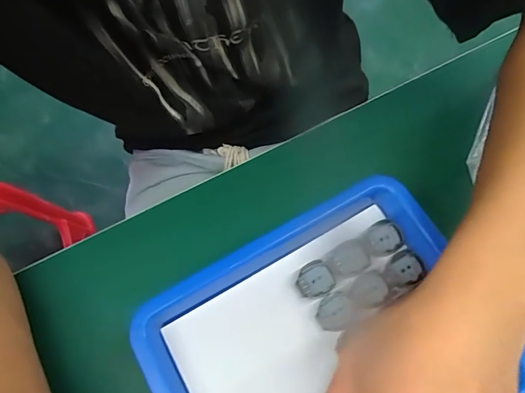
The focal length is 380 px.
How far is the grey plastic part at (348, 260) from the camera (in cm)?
27.4
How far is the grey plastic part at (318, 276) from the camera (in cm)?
27.0
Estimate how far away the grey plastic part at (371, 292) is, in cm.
26.8
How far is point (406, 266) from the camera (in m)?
0.271
